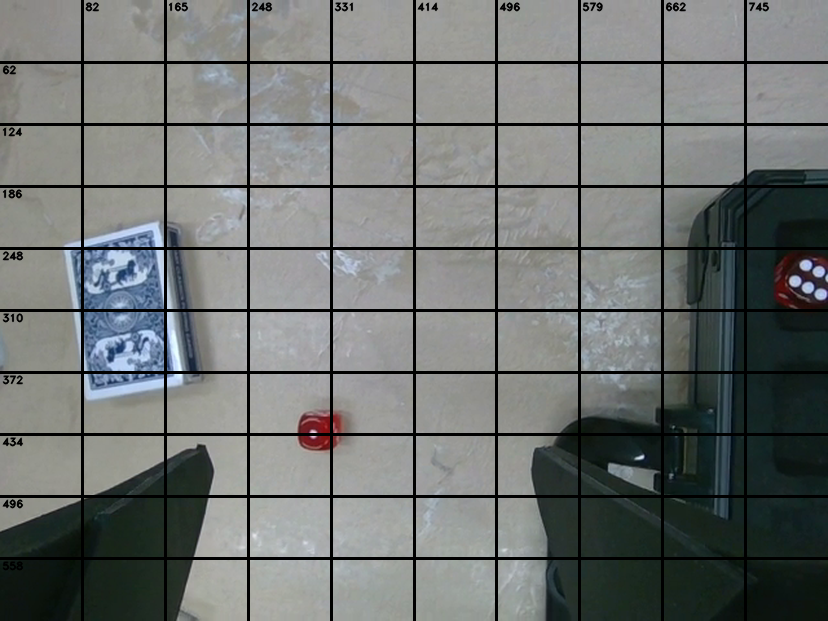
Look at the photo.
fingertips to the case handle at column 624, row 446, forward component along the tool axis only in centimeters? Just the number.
5.1
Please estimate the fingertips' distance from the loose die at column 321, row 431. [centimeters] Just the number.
13.9
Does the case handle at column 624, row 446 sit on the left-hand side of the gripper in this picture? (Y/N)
N
